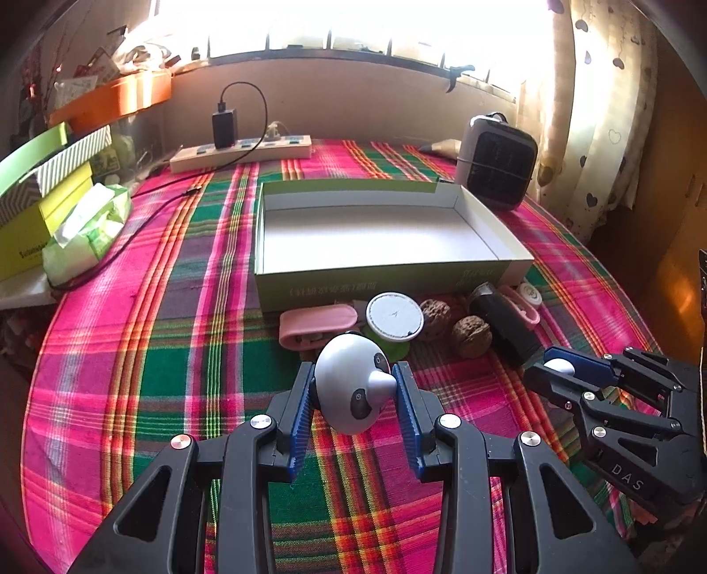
| depth reading for the power strip located at column 239, row 149 (millimeters) | 369 |
| camera-nearest of the point at column 130, row 325 and the round white ball toy located at column 354, row 389 | round white ball toy located at column 354, row 389 |
| the shallow open box located at column 385, row 265/the point at column 237, row 184 closer to camera | shallow open box located at column 385, row 265 |
| 3D dist the pink clip located at column 316, row 325 to the power strip located at column 239, row 149 (millimeters) | 376 |
| the pink clip located at column 316, row 325 depth (millimeters) | 156 |
| camera-to-point at column 315, row 394 distance (millimeters) | 102 |
| Euclidean the round white ball toy located at column 354, row 389–the shallow open box located at column 385, row 265 (millimeters) | 98 |
